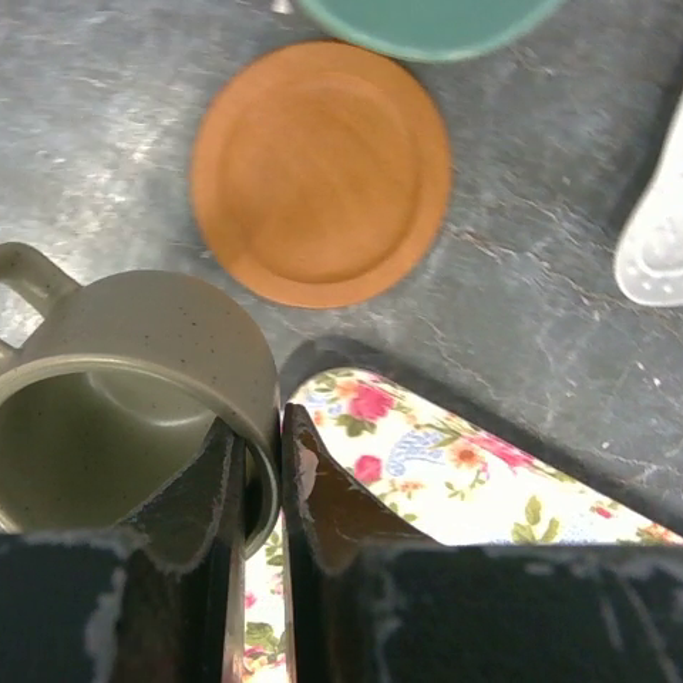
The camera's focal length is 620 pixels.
Check this for me: is the brown saucer at (323,150) wider than 41 mm?

yes

is the tan cup at (144,359) left or right of the mint-green ceramic cup at (470,36) in this picture?

left

The tan cup at (144,359): which way does the brown saucer at (323,150) have to move to get there, right or left?

left

If the tan cup at (144,359) is the reference, is the brown saucer at (323,150) closer to the camera or farther away?

farther

